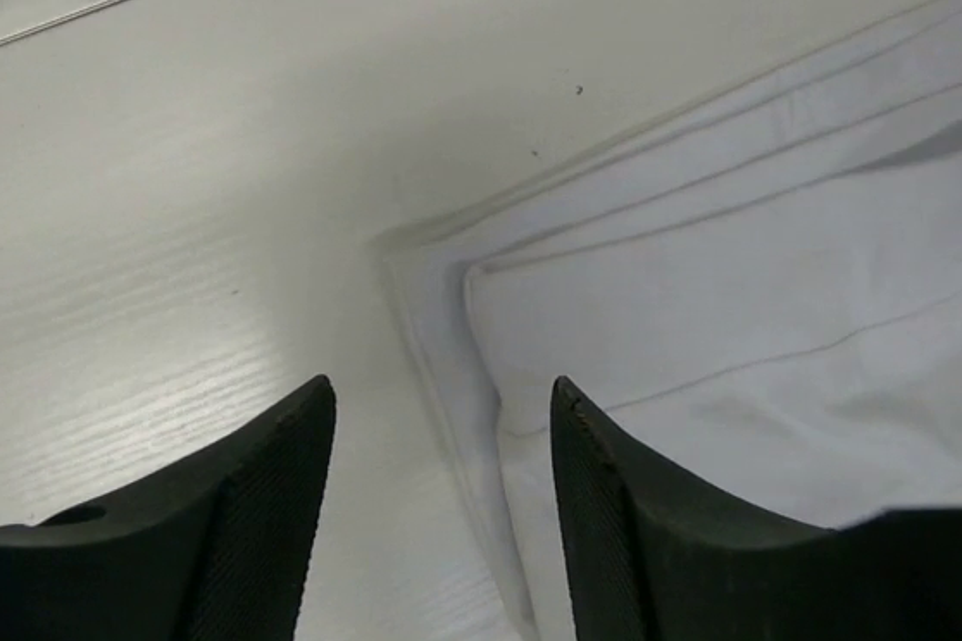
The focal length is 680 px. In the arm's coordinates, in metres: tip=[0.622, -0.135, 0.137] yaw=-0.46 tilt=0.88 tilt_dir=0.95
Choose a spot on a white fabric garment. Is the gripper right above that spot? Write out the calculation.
White fabric garment: at (881, 92)
Going straight down, the gripper lands at: (395, 346)
Error right in the picture ≈ 0.210 m
Error up in the picture ≈ 0.111 m
Picture right, in the arm's axes = (cos(yaw), sin(yaw)) = (cos(-0.46), sin(-0.46)) = (0.896, -0.444)
Picture up, in the arm's axes = (-sin(yaw), cos(yaw)) = (0.444, 0.896)
Move = error right · picture right + error up · picture up = 0.210 · (0.896, -0.444) + 0.111 · (0.444, 0.896) = (0.237, 0.006) m
New position = tip + move = (0.622, -0.135) + (0.237, 0.006) = (0.859, -0.129) m
Distance to move = √(0.237² + 0.006²) = 0.237 m
Lined up (within 0.02 m)? 0.237 ≥ 0.02, so no
